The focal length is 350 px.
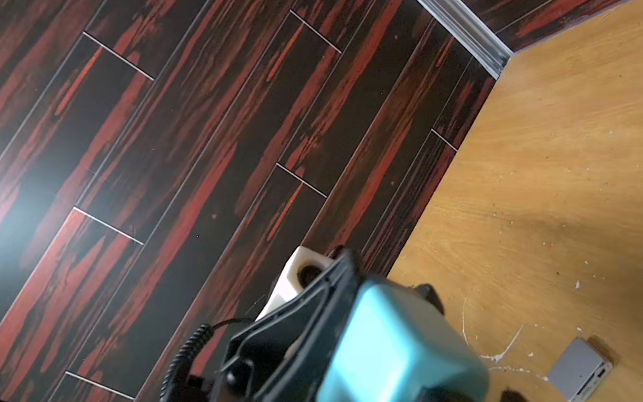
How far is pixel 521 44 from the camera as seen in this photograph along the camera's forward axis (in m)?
0.607

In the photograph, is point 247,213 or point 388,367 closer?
point 388,367

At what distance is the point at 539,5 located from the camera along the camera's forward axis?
20.74 inches

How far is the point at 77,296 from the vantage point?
63.5 centimetres

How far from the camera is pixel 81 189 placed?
62.6 centimetres

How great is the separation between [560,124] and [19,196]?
788 millimetres

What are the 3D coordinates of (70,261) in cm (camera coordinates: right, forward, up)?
(-39.6, 63.0, -9.2)

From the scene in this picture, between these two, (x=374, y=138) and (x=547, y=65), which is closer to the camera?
(x=547, y=65)

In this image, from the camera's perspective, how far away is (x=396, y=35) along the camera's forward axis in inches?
27.14

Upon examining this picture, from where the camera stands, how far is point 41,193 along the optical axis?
2.029 feet

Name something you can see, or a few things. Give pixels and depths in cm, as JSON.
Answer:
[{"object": "teal charger", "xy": [395, 380], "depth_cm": 7.3}]

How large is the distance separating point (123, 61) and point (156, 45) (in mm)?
56

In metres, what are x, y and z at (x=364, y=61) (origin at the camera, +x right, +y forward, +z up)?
(0.088, 0.683, 0.251)

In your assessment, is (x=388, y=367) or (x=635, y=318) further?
(x=635, y=318)

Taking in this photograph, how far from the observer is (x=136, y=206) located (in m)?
0.639

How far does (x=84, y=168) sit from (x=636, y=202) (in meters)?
0.734

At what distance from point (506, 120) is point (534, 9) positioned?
17.7 centimetres

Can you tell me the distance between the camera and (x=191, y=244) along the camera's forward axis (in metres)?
0.657
